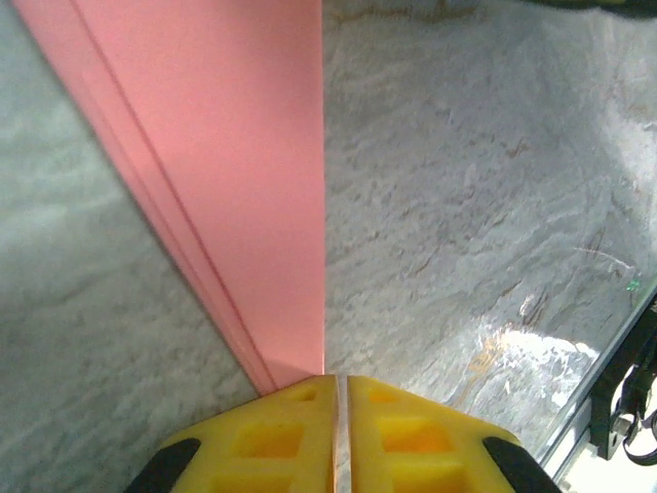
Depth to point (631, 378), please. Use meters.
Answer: 0.247
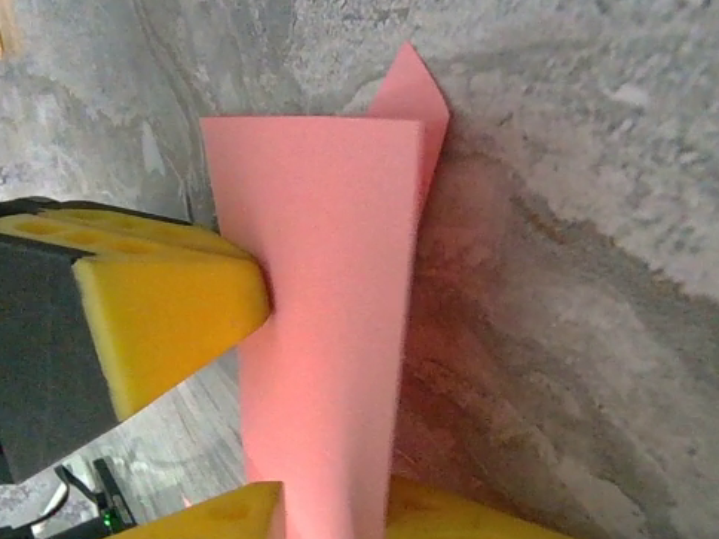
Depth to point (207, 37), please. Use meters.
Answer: 0.132
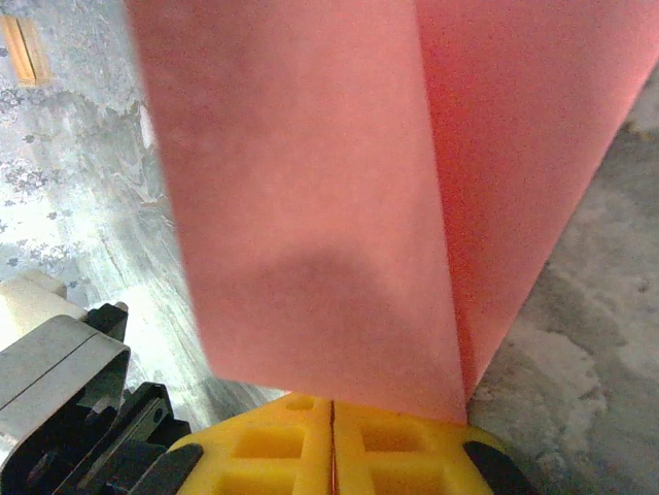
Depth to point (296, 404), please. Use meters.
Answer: 0.079
